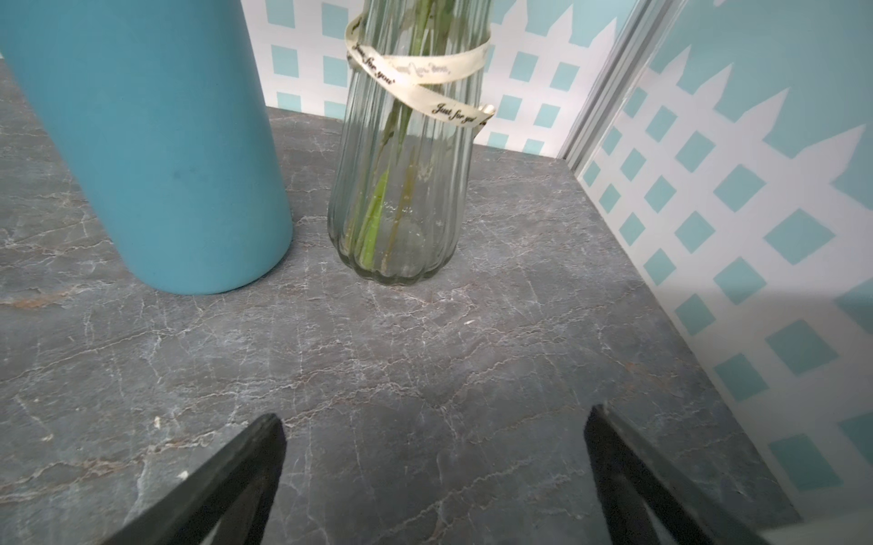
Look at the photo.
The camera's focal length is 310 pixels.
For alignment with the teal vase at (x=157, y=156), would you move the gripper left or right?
left
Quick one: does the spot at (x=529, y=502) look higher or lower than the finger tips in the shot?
lower
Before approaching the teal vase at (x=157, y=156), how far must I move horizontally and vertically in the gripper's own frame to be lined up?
12.9 centimetres left, then 6.6 centimetres up
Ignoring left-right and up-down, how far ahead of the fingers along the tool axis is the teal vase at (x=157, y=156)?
approx. 8.5 centimetres
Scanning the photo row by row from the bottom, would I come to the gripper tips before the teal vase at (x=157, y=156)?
yes
